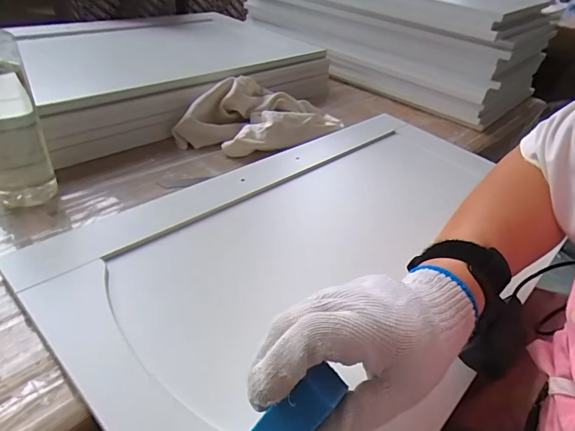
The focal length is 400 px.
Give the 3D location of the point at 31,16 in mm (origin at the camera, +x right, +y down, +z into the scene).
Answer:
(-600, -466, 984)

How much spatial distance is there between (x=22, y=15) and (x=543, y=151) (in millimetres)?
1137

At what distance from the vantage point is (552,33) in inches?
32.16

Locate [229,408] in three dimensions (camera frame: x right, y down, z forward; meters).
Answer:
(-0.038, 0.129, 0.267)

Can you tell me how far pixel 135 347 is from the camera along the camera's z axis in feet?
0.969

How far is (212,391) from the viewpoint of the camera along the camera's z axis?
278 mm

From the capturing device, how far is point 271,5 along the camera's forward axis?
895 millimetres

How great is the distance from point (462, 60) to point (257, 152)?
400 millimetres

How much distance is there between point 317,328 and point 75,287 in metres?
0.226

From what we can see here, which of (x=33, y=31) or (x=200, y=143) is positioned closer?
(x=200, y=143)

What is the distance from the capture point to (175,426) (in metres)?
0.252

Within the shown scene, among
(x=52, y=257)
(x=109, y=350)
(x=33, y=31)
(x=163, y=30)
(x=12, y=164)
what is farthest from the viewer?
(x=163, y=30)

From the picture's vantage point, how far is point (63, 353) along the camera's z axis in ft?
0.924

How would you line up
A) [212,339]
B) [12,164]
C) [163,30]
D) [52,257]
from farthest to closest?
1. [163,30]
2. [12,164]
3. [52,257]
4. [212,339]

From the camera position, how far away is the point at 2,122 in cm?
40.8

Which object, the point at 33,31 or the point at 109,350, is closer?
the point at 109,350

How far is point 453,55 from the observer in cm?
69.6

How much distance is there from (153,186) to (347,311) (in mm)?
344

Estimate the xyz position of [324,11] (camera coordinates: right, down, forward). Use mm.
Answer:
(74, -407, 819)

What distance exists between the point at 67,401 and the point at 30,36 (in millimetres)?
663

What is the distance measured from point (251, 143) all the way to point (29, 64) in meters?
0.480

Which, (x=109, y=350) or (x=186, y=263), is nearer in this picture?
(x=109, y=350)

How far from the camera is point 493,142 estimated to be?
71.1 cm
